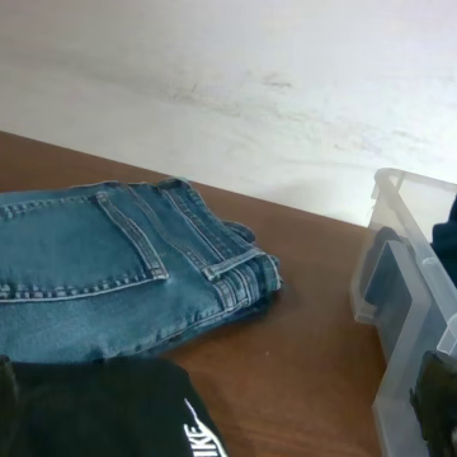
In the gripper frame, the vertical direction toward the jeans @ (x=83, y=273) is down.
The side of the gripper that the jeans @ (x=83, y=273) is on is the left.
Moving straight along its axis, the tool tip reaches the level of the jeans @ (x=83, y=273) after 19.3 centimeters.
